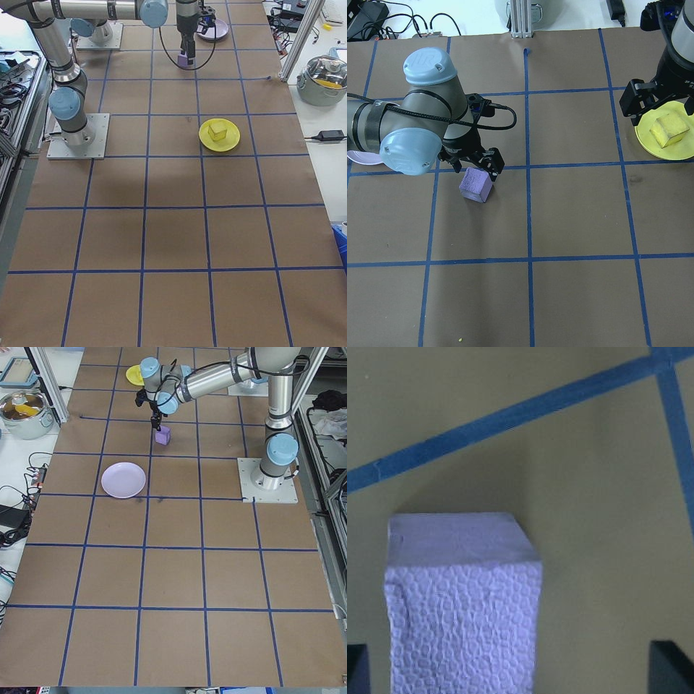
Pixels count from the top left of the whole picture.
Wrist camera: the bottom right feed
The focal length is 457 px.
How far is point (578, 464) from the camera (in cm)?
22.2
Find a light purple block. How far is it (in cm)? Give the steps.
Location: (462, 611)
Endpoints: (388, 612), (538, 609)
Span in pixels = √((538 - 388)² + (612 - 609)²) = 150 px
Real span ≈ 5.4 cm
Depth = focal length × real span / span in pixels = 457 × 5.4 / 150 = 16.5 cm
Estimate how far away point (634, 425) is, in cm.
22.0
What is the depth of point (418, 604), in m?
0.160
